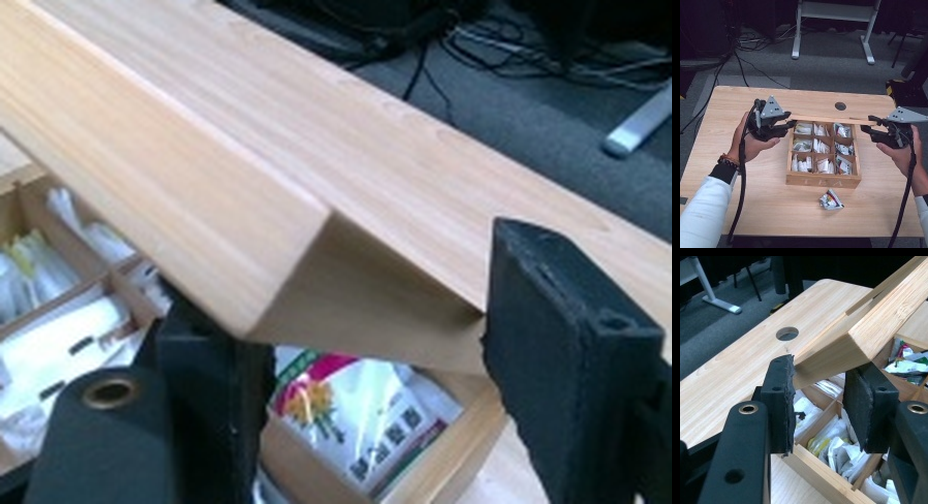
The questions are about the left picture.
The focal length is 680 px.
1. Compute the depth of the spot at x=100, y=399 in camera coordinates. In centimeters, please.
6.9 cm
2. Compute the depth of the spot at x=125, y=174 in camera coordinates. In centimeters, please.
7.1 cm
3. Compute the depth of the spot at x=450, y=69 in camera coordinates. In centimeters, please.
187.6 cm
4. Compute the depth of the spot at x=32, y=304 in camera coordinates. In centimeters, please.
28.4 cm
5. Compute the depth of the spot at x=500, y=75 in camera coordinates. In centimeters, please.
188.1 cm
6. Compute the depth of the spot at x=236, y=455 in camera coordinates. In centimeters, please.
7.5 cm
